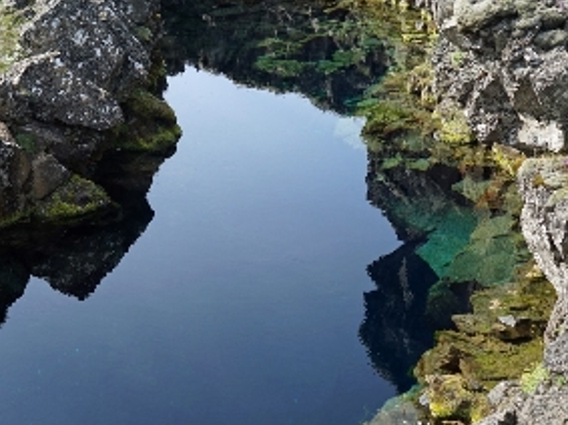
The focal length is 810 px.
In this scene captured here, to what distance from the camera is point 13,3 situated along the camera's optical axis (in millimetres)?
46694

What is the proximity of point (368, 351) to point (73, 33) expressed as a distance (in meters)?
23.7

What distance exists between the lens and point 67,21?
41901 mm

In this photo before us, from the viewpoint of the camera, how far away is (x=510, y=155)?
40584mm

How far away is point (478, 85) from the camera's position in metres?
39.0

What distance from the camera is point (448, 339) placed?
1113 inches

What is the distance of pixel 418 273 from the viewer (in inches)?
1333

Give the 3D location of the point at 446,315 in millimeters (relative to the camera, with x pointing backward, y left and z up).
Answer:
(-30733, -5851, -3755)

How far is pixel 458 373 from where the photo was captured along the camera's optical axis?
86.9 ft

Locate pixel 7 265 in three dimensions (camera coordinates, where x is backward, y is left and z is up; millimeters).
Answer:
(-32948, 11562, -2232)

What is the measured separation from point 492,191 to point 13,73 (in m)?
22.9

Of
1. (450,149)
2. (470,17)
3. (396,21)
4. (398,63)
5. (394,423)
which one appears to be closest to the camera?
(394,423)

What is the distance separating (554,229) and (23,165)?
71.8 ft

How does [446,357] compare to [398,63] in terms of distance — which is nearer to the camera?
[446,357]

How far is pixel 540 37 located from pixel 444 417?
15.0 metres

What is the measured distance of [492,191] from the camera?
38718 millimetres

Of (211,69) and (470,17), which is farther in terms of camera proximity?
(211,69)

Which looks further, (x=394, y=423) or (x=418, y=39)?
(x=418, y=39)

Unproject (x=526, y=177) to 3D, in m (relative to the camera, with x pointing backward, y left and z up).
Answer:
(-29.63, -8.40, 1.26)

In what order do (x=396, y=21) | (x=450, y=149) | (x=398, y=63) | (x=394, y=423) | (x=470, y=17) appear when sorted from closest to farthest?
1. (x=394, y=423)
2. (x=470, y=17)
3. (x=450, y=149)
4. (x=398, y=63)
5. (x=396, y=21)

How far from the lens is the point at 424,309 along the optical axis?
31.3 m

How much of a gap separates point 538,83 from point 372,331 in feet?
35.3

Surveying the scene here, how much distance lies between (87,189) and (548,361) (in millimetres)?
23083
